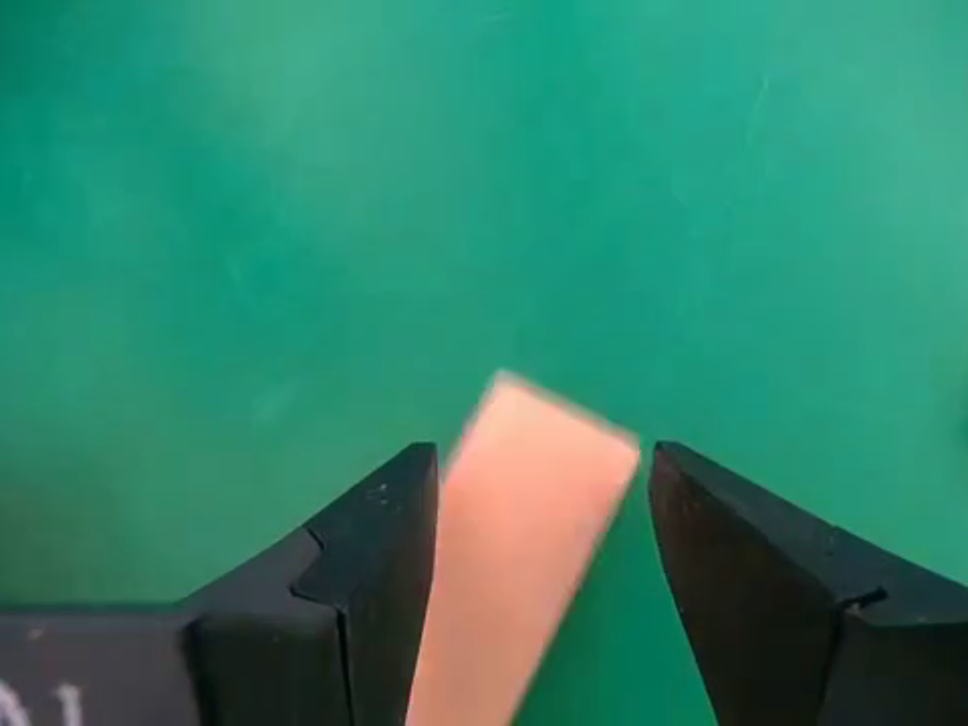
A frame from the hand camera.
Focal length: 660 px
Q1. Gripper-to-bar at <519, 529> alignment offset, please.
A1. Left by 0.4 cm, down by 0.9 cm.

